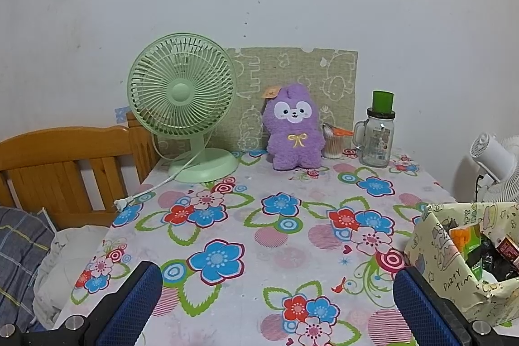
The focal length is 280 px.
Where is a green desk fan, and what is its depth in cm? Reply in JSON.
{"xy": [181, 83], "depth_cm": 46.9}
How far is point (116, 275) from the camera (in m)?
0.353
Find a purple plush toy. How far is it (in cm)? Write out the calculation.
Pixel: (291, 113)
Endpoints: (268, 132), (319, 123)
Size in pixels = sqrt((319 - 268)**2 + (132 - 123)**2) = 52 px
Real size ~ 12.6 cm
Depth = focal length * real size / size in pixels = 280 * 12.6 / 52 = 67.8 cm
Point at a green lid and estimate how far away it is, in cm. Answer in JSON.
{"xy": [382, 101], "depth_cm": 61.7}
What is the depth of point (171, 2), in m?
0.579
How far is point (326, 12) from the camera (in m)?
0.628
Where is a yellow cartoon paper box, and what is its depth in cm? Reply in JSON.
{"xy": [430, 251], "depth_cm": 30.4}
